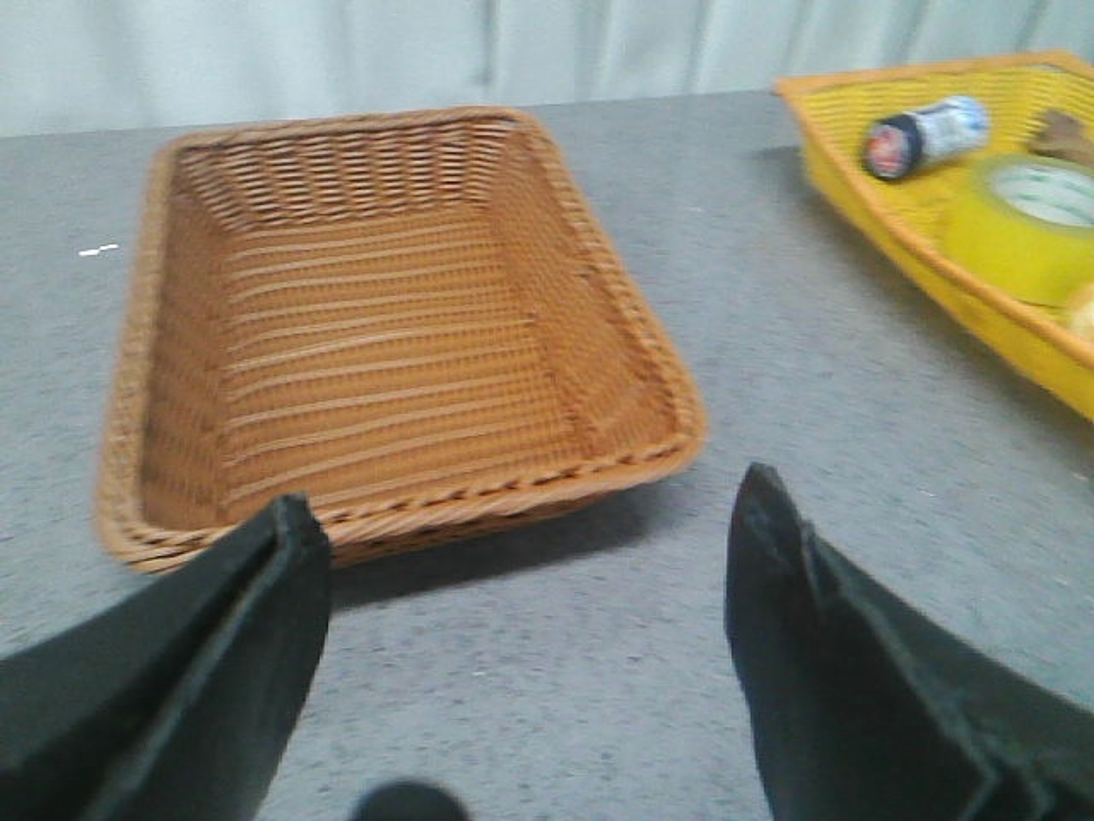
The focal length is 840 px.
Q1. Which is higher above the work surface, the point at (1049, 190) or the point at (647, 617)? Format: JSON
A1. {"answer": "point at (1049, 190)"}

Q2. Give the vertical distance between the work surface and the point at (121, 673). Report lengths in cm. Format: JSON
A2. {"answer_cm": 24.8}

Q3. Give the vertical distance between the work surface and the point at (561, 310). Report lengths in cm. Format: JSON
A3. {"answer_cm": 3.4}

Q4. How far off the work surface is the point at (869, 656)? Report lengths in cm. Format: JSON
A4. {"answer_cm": 24.3}

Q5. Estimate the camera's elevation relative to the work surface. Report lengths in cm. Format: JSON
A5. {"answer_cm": 31.4}

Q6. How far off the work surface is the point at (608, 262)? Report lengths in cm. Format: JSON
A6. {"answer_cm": 6.6}

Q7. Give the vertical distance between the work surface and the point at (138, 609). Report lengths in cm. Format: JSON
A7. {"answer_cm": 24.3}

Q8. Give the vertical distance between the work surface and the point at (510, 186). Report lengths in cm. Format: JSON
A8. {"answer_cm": 4.0}

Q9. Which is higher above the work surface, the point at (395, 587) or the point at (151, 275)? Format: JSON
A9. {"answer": "point at (151, 275)"}

